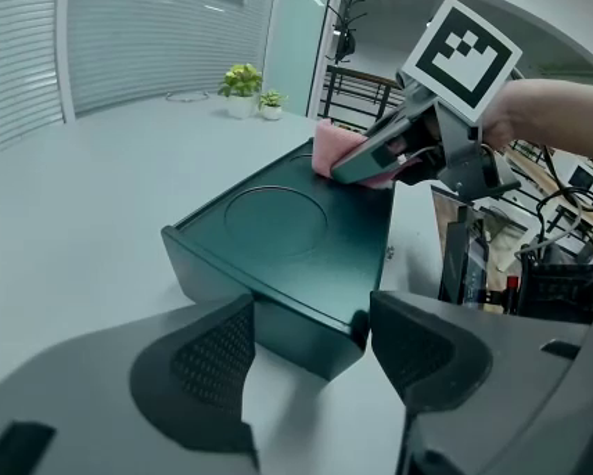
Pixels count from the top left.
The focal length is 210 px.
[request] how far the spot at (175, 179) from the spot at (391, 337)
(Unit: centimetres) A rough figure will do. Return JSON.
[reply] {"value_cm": 32}
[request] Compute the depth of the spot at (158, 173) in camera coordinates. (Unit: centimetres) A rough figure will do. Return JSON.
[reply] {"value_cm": 28}
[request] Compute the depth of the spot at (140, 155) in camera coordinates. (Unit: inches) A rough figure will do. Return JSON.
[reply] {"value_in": 12}
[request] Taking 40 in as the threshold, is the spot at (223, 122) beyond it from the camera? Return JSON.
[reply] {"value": false}
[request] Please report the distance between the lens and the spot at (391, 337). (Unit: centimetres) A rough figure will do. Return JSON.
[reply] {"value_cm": 8}
